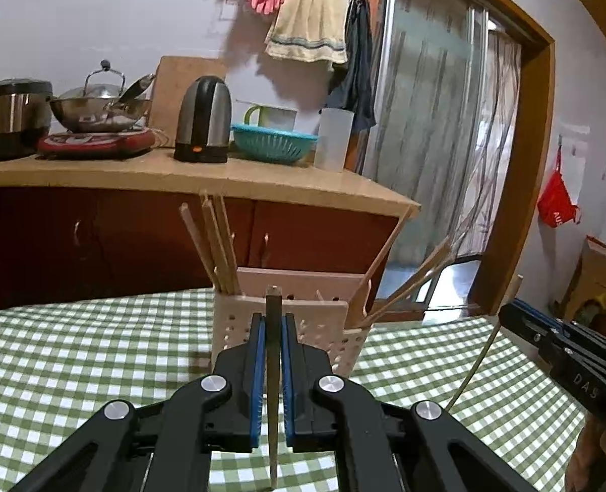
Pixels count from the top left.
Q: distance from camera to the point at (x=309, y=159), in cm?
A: 112.5 centimeters
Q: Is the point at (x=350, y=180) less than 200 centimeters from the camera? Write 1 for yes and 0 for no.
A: 1
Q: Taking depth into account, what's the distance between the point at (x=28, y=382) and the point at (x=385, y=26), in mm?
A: 1646 millimeters
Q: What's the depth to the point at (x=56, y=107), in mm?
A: 566 millimeters
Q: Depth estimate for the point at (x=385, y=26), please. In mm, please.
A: 1135 millimeters
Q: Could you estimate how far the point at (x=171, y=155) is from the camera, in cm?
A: 80.5 centimeters
